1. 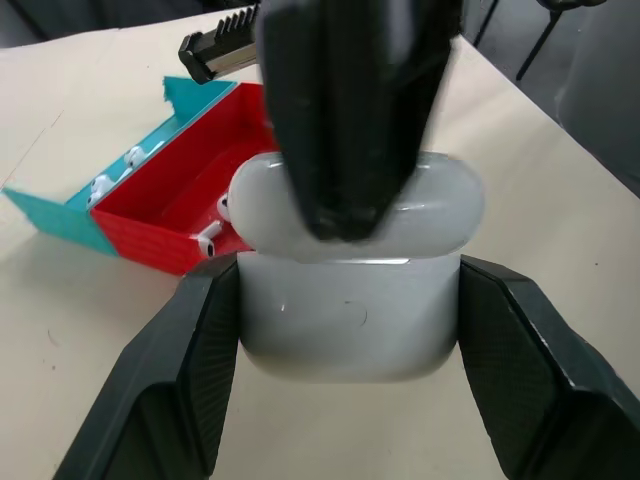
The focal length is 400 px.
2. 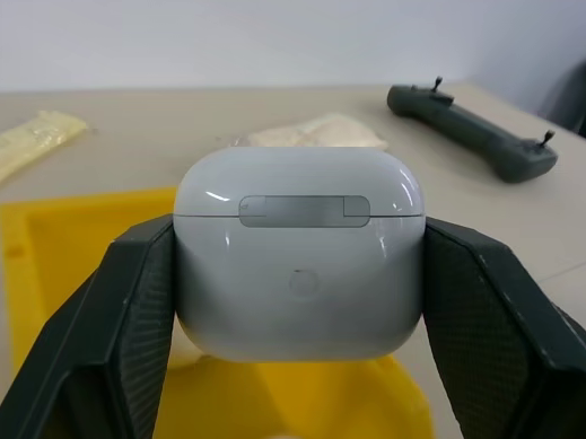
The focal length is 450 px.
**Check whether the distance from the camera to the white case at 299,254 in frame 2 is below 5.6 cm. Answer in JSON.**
{"result": false}

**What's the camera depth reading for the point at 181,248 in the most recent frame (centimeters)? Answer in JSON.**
{"result_cm": 8.9}

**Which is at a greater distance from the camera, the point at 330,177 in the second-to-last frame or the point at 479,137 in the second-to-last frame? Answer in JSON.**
{"result": "point at 479,137 in the second-to-last frame"}

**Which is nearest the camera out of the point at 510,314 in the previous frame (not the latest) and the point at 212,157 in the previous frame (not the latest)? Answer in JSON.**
{"result": "point at 510,314 in the previous frame (not the latest)"}

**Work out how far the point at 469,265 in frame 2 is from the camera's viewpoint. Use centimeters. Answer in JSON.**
{"result_cm": 7.4}

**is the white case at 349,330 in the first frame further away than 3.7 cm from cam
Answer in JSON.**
{"result": true}

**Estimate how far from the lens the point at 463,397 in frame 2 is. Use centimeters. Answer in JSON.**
{"result_cm": 7.6}

